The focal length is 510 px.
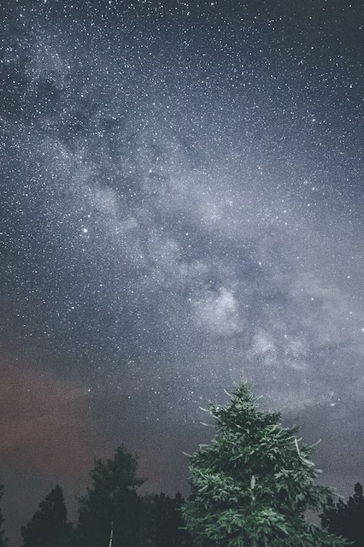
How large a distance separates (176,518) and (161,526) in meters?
1.94

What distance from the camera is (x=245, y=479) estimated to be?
44.6 ft

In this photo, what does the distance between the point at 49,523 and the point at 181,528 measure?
51.6m

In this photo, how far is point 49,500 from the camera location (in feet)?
195

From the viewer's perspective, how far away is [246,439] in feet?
44.7

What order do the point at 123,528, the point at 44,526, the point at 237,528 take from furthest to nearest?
1. the point at 44,526
2. the point at 123,528
3. the point at 237,528

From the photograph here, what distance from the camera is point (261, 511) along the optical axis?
1204 centimetres

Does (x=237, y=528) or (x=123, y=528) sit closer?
(x=237, y=528)

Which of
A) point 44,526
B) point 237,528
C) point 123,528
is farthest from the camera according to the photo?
point 44,526

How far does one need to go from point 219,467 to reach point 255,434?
53.5 inches

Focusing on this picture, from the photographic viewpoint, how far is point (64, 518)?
192ft

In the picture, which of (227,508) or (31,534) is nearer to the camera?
(227,508)

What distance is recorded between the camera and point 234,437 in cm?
1370

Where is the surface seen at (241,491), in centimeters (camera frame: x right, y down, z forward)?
(154, 572, 1269)

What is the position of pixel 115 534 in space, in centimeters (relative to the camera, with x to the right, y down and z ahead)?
(-400, 1593, 2936)

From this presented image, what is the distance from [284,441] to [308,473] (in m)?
1.01

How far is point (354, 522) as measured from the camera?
62354 millimetres

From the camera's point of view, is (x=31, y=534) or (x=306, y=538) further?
(x=31, y=534)

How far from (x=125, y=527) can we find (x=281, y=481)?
20792mm

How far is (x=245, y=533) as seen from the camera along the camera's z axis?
1243 cm

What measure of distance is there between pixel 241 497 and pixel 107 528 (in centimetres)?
1970

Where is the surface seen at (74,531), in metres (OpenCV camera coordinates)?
(-6.52, 15.83, 29.60)

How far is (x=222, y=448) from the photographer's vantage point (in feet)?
44.7
